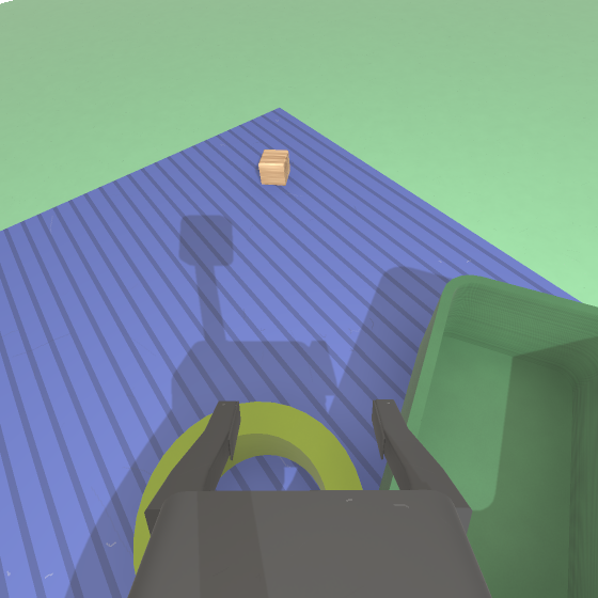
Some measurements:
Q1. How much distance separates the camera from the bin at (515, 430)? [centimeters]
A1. Approx. 23.7 centimeters

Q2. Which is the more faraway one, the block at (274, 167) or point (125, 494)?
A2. The block at (274, 167)

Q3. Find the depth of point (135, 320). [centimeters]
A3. Approx. 30.7 centimeters

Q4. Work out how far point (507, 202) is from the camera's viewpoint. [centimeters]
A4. Approx. 133.3 centimeters

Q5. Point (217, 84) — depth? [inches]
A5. Approx. 78.3 inches

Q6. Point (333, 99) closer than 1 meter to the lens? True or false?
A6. False

